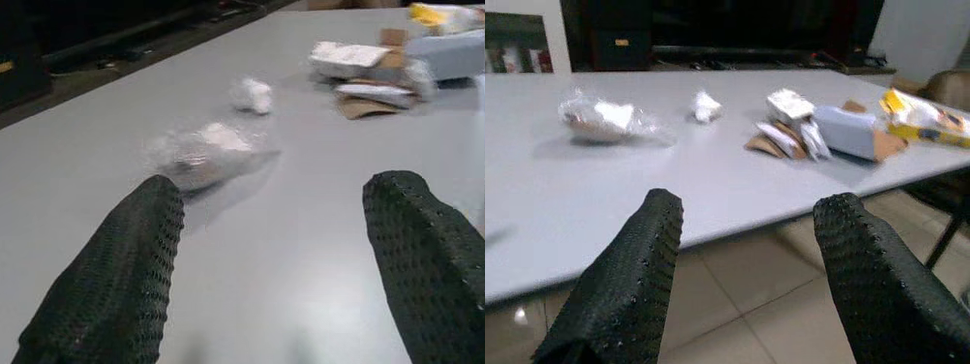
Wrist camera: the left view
For the log: distance between point [70, 294] and the small white paper wad at [253, 95] (centimetres)?

50.0 cm

If I'm looking through this camera, how far away is the small white paper wad at [253, 95] (centimetres)?

54.0 cm

Where along the depth axis is point [70, 294], counting from the camera (centimetres)?

6.2 cm

Which is farther out, point [361, 93] or point [346, 311]?

Point [361, 93]

Tell me the distance from the camera to point [210, 192]. Measure in centimetres.

40.7 cm

